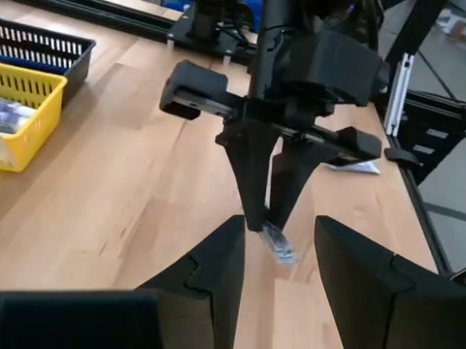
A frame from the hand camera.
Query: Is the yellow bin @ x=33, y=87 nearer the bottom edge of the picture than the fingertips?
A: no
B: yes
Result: A
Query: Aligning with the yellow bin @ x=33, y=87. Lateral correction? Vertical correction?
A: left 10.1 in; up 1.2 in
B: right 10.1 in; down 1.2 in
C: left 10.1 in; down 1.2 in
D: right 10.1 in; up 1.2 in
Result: A
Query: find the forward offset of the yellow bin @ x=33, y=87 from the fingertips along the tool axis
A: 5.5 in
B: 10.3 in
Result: B
